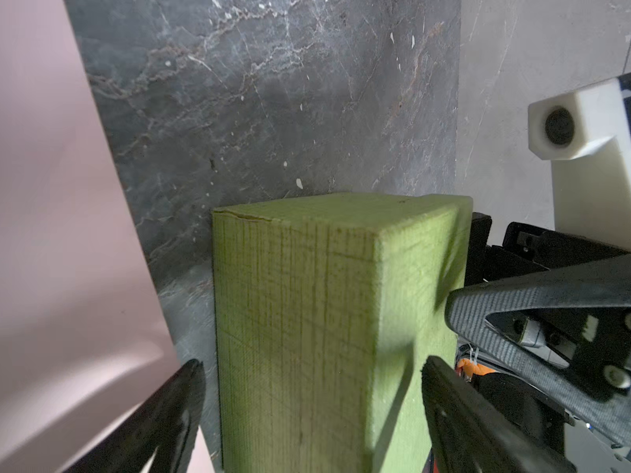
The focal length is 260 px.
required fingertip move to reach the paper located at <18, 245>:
left 7.6 cm, up 5.2 cm, back 0.2 cm
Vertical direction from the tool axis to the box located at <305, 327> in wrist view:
up
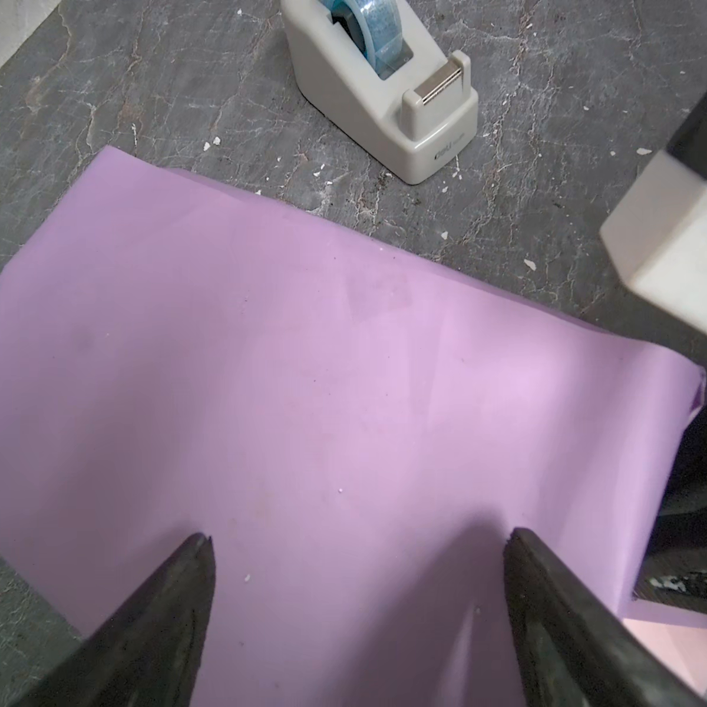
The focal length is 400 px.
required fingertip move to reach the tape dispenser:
right 1.4 cm, up 9.6 cm, forward 16.9 cm
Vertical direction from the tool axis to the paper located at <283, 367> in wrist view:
up
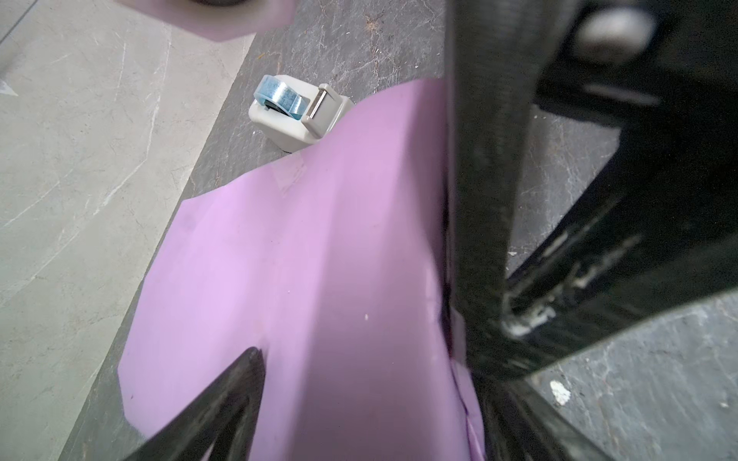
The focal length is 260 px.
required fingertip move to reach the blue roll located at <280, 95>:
left 7.8 cm, up 7.6 cm, forward 19.7 cm
